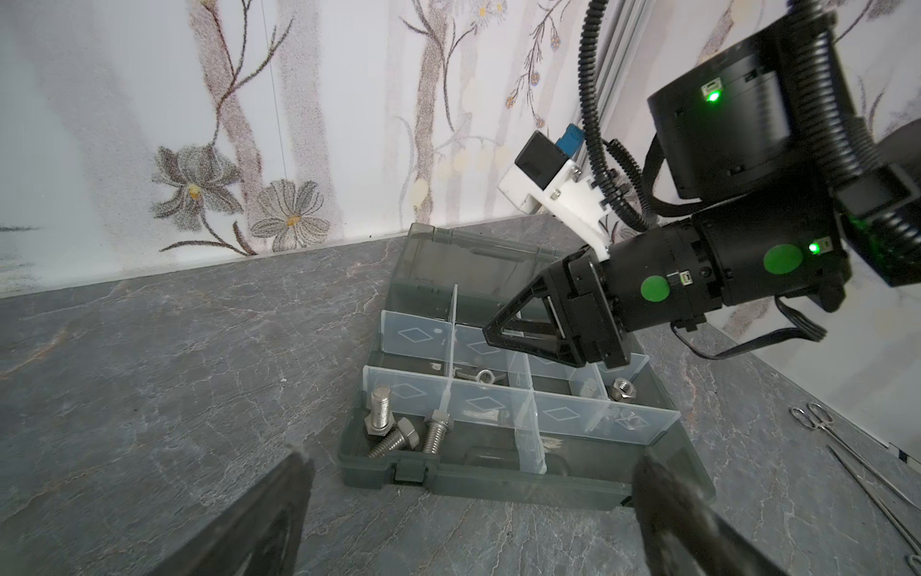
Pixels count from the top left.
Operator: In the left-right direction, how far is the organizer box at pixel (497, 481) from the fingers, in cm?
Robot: right 2.1 centimeters
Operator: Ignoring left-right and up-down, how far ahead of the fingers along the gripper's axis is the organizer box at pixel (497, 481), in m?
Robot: roughly 0.084 meters
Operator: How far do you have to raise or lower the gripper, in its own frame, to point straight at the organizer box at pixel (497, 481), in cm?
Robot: down 13.5 centimeters
